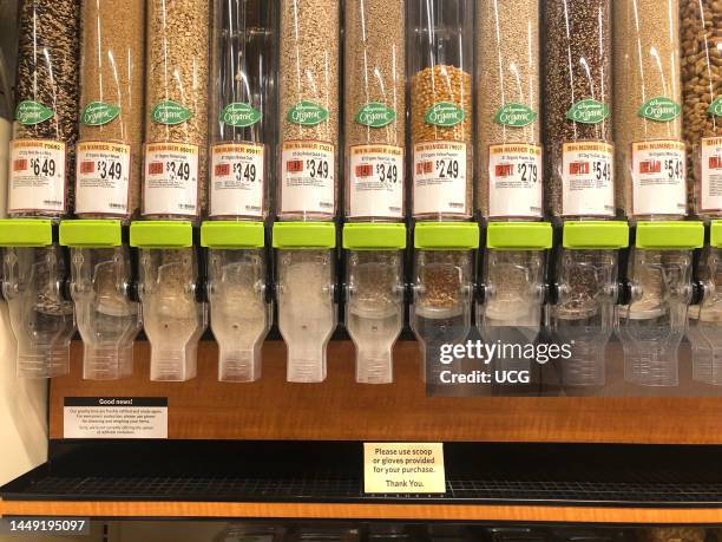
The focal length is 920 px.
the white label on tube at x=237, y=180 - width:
0.3 ft
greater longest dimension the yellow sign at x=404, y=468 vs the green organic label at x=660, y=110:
the yellow sign
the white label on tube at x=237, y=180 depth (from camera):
5.0 ft
